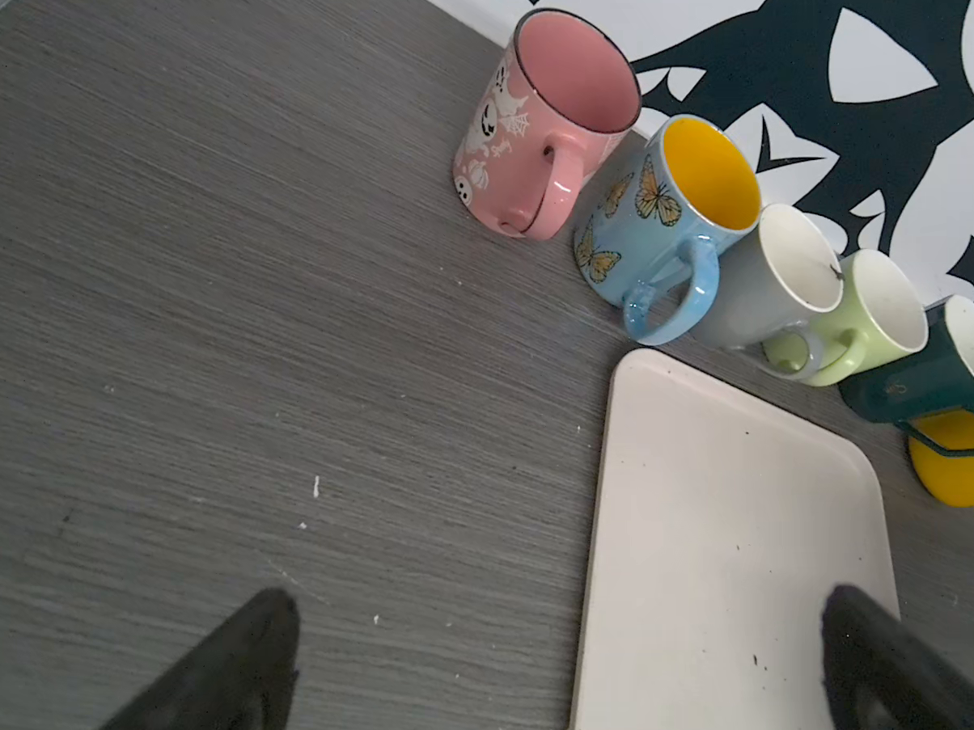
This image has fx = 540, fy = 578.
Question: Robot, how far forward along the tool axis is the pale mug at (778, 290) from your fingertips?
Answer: roughly 0.267 m

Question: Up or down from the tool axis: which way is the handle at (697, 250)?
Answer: down

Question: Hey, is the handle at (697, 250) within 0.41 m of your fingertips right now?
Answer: yep

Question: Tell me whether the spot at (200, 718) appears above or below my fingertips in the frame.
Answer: below

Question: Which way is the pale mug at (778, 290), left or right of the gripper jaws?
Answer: right

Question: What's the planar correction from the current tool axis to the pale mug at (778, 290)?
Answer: right: 0.153 m, then down: 0.062 m

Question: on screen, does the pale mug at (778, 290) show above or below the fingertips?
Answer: above

